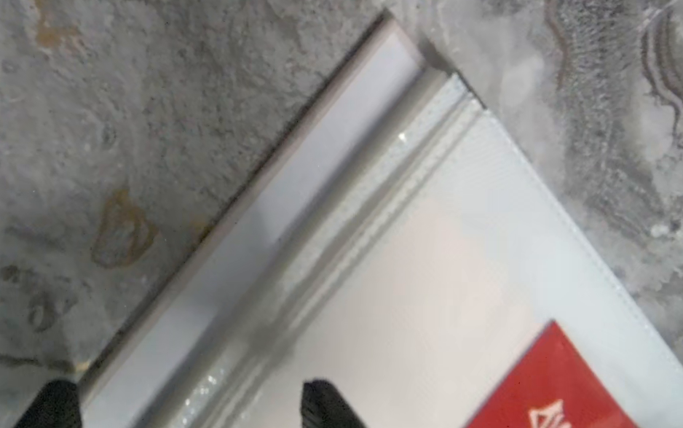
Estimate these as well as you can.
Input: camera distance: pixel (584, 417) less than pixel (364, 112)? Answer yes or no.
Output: No
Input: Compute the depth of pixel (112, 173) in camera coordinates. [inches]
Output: ~3.6in
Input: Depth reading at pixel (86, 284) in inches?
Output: ~3.7in
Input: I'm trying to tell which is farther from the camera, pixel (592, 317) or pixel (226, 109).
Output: Pixel (592, 317)
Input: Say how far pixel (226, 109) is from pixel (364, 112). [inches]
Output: ~1.3in
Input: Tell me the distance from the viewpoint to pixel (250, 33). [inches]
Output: ~3.9in
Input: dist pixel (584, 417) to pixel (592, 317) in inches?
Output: ~1.0in
